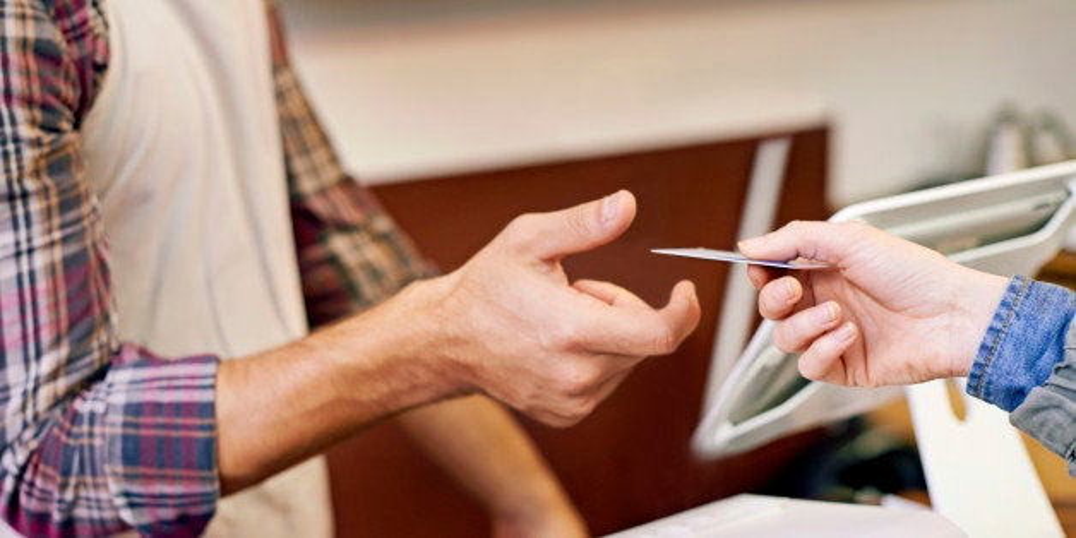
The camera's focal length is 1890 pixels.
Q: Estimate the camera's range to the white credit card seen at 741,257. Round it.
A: About 87 cm
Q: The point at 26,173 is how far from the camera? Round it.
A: About 100 cm
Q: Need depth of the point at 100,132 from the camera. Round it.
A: About 114 cm
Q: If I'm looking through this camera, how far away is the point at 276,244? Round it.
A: About 126 cm
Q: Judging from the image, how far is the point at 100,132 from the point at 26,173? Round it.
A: About 14 cm
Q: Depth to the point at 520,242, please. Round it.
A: About 99 cm
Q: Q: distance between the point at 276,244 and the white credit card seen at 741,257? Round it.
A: About 47 cm
